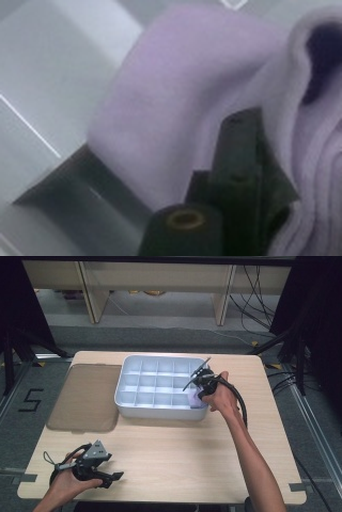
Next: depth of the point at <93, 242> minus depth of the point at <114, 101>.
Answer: 64 mm
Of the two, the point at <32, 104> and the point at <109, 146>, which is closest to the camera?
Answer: The point at <109, 146>
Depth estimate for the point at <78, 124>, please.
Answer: 178 mm
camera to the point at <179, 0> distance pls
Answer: 159 mm
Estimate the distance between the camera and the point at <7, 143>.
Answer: 176 mm
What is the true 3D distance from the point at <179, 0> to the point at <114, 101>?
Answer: 64 mm
